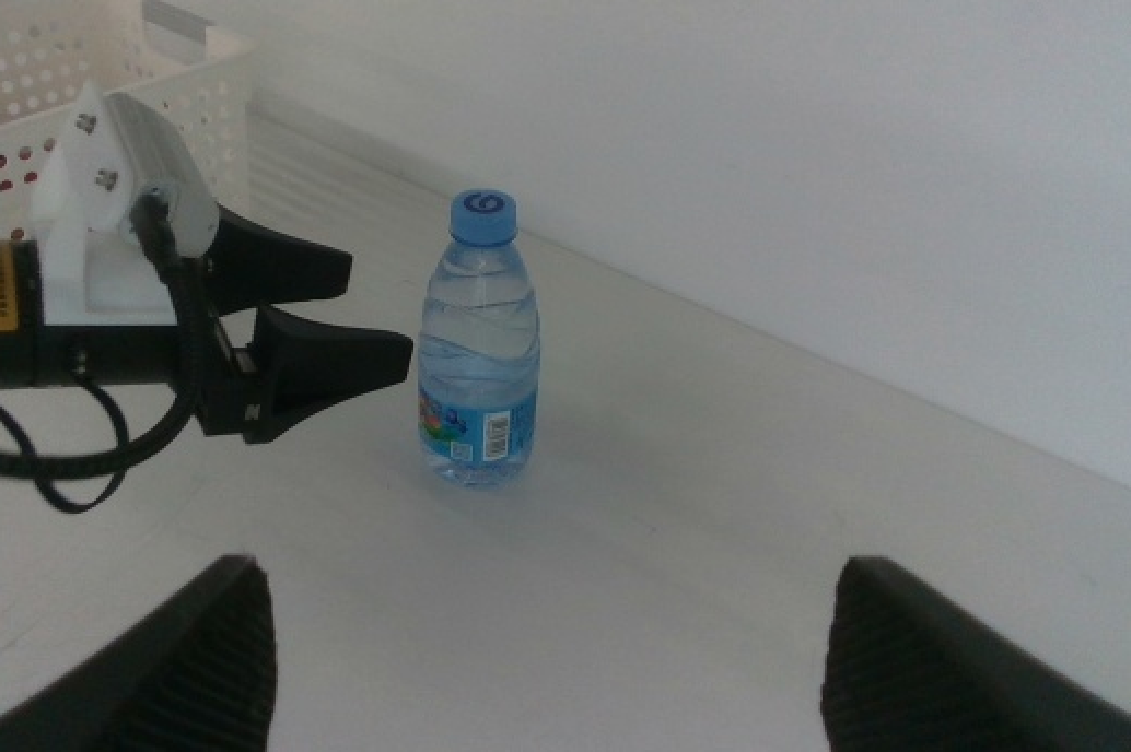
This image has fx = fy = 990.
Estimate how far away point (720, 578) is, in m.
0.496
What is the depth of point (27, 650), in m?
0.438
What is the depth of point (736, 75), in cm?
59.6
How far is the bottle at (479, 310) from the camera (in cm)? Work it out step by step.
Physical size ≈ 15.7 cm
Endpoints: (479, 191), (479, 484)
Size in pixels = 484 - 191 = 293 px
Depth = focal length × physical size / size in pixels = 990 × 15.7 / 293 = 53.0 cm
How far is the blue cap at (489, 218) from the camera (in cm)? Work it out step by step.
Physical size ≈ 3.0 cm
Endpoints: (451, 218), (515, 218)
Size in pixels = 515 - 451 = 64 px
Depth = focal length × physical size / size in pixels = 990 × 3.0 / 64 = 46.4 cm
